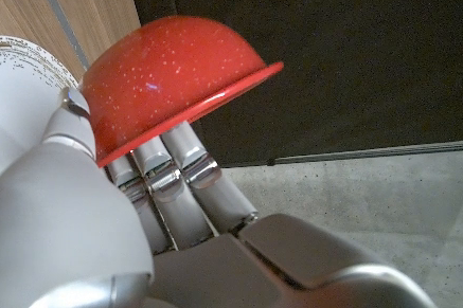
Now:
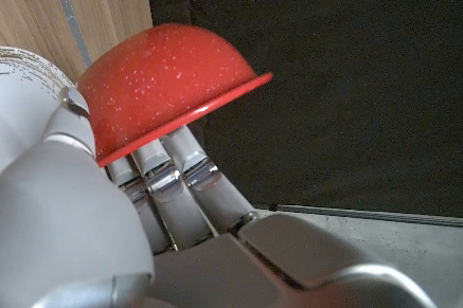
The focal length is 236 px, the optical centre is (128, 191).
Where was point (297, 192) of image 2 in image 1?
[293, 142]
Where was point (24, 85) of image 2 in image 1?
[17, 73]
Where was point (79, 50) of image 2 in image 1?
[63, 29]
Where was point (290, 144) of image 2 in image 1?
[283, 95]
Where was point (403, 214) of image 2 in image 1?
[397, 147]
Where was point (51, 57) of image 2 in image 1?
[37, 40]
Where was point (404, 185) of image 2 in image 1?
[397, 118]
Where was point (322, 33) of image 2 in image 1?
out of view
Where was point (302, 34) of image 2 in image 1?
out of view
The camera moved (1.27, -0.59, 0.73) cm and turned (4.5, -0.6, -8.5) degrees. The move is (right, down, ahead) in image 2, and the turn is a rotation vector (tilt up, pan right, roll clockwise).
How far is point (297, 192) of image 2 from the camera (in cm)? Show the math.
Match in image 1: (293, 142)
Lens distortion: small
Without the rotation = (293, 142) rotated by (-4.5, 0.6, 8.5) degrees = (299, 186)
Shift in y = 186 - 192 = -6 px, too small to triangulate
Depth by eye ~ 76.8 cm
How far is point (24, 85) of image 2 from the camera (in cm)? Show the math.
Match in image 1: (17, 73)
Lens distortion: small, but non-square pixels can throw off triangulation
Depth by eye ~ 24.3 cm
